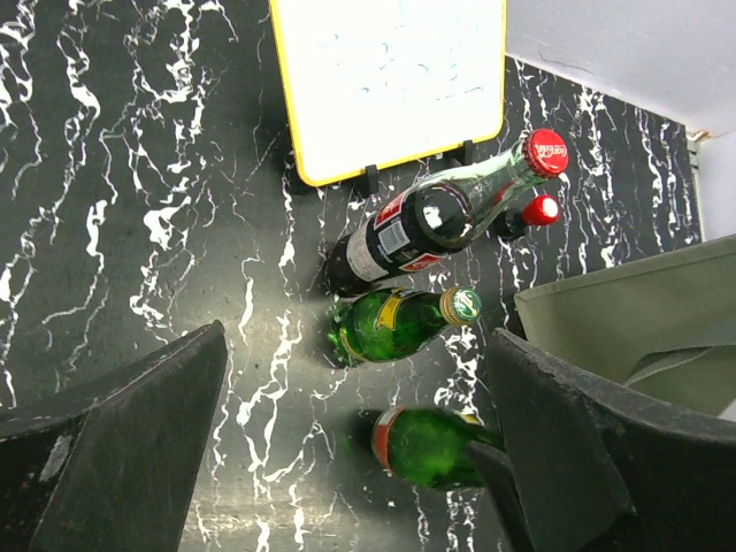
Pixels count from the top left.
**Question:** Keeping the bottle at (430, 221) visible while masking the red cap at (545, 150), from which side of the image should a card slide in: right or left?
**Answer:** Right

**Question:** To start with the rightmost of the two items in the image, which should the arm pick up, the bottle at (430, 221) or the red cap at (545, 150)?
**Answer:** The red cap

